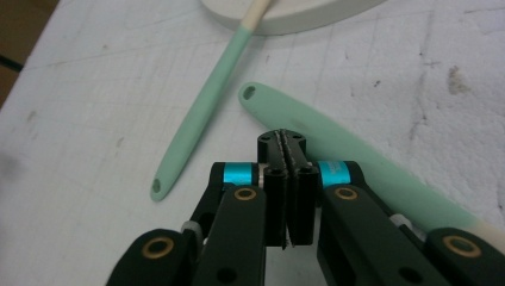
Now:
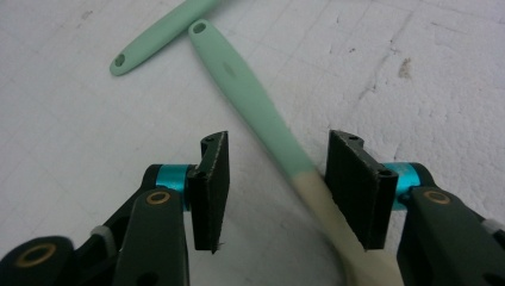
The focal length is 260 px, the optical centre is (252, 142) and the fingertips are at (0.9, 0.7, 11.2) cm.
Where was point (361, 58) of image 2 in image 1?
[392, 89]
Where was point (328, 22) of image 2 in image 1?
[336, 62]
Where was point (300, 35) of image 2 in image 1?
[312, 88]
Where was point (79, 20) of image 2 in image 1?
[115, 149]
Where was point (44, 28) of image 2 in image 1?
[93, 165]
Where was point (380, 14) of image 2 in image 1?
[393, 30]
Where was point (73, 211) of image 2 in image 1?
out of view
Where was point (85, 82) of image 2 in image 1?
[130, 208]
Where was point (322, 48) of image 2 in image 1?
[341, 94]
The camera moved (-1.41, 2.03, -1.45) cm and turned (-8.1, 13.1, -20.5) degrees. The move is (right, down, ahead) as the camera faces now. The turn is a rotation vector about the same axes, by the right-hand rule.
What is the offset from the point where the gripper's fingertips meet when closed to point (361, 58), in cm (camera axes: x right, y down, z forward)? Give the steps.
Match in image 1: (392, 89)
Lens distortion: small
Corrected for the turn = (392, 89) rotated by (8.1, -13.1, 20.5) degrees = (341, 97)
Disparity in y = 97 - 58 = 39 px
Pixels from centre = 97 - 142 = -45 px
Depth = (focal length * move down - pixels from centre * move ahead) / disparity = (260 * 2.03 - (-45) * (-1.45)) / 39 = (527.8 - 65.25) / 39 = 462.55 / 39 = 11.9 cm
Right of the camera = (x - centre x) * depth / focal length = (361 - 252) * 11.9 / 260 = 5.0 cm
Down from the camera = (y - centre y) * depth / focal length = (58 - 142) * 11.9 / 260 = -3.8 cm
Offset = (right, down, depth) - fingertips = (5.0, -3.8, 11.9) - (0.9, 0.7, 11.2) = (4.1, -4.5, 0.7) cm
If I closed now, would that point be between the fingertips? no
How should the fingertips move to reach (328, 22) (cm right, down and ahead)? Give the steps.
Match in image 1: (336, 62)
Lens distortion: small
Corrected for the turn = (336, 62) rotated by (8.1, -13.1, 20.5) degrees = (306, 51)
Disparity in y = 51 - 22 = 29 px
Pixels from centre = 51 - 142 = -91 px
Depth = (focal length * move down - pixels from centre * move ahead) / disparity = (260 * 2.03 - (-91) * (-1.45)) / 29 = (527.8 - 131.95) / 29 = 395.85 / 29 = 13.7 cm
Right of the camera = (x - centre x) * depth / focal length = (328 - 252) * 13.7 / 260 = 4.0 cm
Down from the camera = (y - centre y) * depth / focal length = (22 - 142) * 13.7 / 260 = -6.3 cm
Offset = (right, down, depth) - fingertips = (4.0, -6.3, 13.7) - (0.9, 0.7, 11.2) = (3.1, -7.0, 2.5) cm
If I closed now, would that point be between the fingertips? no
